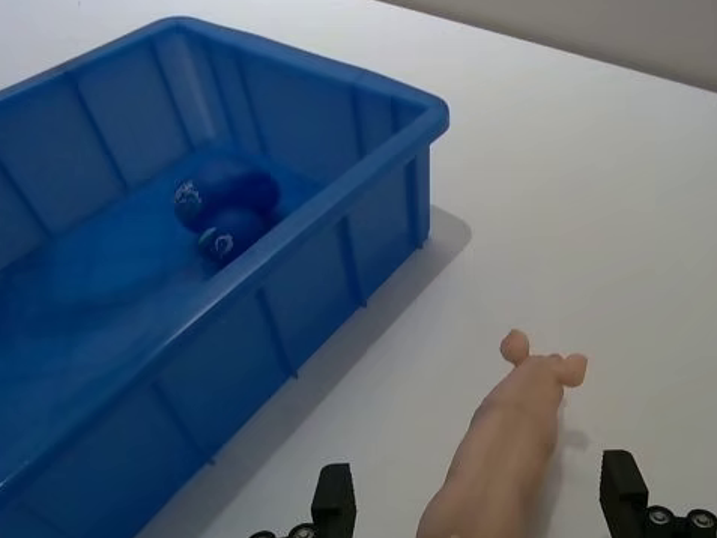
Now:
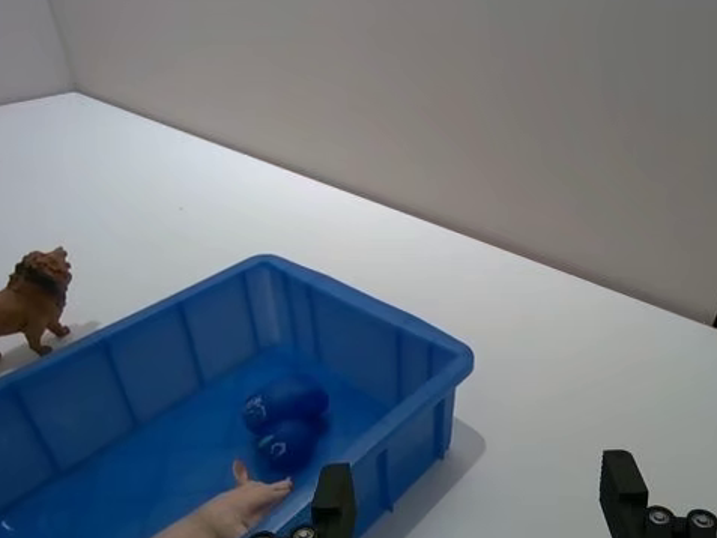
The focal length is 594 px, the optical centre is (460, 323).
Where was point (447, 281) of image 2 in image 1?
[412, 66]
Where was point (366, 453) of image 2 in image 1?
[320, 217]
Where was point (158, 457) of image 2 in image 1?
[81, 269]
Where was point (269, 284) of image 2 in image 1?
[190, 62]
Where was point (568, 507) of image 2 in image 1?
[572, 288]
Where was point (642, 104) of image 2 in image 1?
out of view
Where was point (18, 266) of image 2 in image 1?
out of view
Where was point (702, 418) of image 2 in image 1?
out of view
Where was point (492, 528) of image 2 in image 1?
[484, 315]
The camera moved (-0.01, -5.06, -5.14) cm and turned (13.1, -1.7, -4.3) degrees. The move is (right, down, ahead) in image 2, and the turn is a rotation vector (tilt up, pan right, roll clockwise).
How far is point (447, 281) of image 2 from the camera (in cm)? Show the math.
Same point in image 1: (412, 66)
Lens distortion: small
Corrected for the turn = (412, 66) rotated by (-13.1, 1.7, 4.3) degrees = (446, 213)
Disparity in y = 213 - 281 = -68 px
Pixels from centre = 213 - 323 = -110 px
Depth = (focal length * move down - pixels from centre * move ahead) / disparity = (594 * (-5.06) - (-110) * (-5.14)) / (-68) = (-3005.64 - 565.4) / (-68) = -3571.04 / (-68) = 52.5 cm
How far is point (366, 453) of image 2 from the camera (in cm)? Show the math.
Same point in image 1: (320, 217)
Lens distortion: small
Corrected for the turn = (320, 217) rotated by (-13.1, 1.7, 4.3) degrees = (344, 345)
Disparity in y = 345 - 453 = -108 px
Pixels from centre = 345 - 323 = 22 px
Depth = (focal length * move down - pixels from centre * move ahead) / disparity = (594 * (-5.06) - 22 * (-5.14)) / (-108) = (-3005.64 - (-113.08)) / (-108) = -2892.56 / (-108) = 26.8 cm
